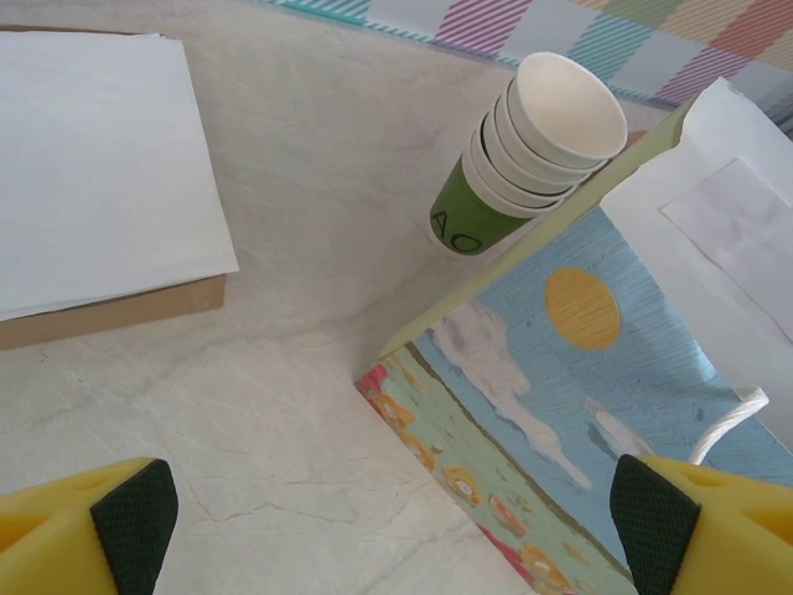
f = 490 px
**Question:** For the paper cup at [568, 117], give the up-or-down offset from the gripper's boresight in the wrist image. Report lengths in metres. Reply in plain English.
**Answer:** In the tool frame, the up-or-down offset from the tool line to the paper cup at [568, 117] is 0.04 m up.

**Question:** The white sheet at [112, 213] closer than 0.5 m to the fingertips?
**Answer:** Yes.

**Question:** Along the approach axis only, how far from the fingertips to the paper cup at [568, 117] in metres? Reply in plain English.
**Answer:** Counting only the direction the gripper points, the paper cup at [568, 117] is ahead of the jaw tips by 0.29 m.

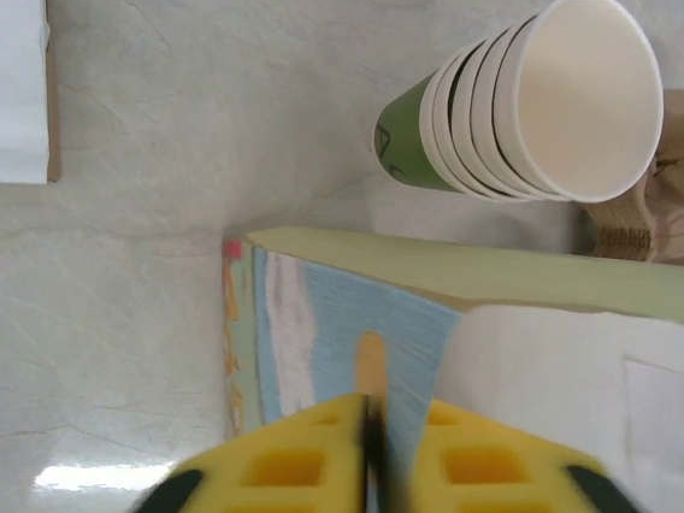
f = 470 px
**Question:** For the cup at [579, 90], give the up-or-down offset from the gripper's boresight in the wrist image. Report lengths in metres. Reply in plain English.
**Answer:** In the tool frame, the up-or-down offset from the tool line to the cup at [579, 90] is 0.04 m up.

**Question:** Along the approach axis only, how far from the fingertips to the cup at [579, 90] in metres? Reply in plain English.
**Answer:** Counting only the direction the gripper points, the cup at [579, 90] is ahead of the jaw tips by 0.16 m.

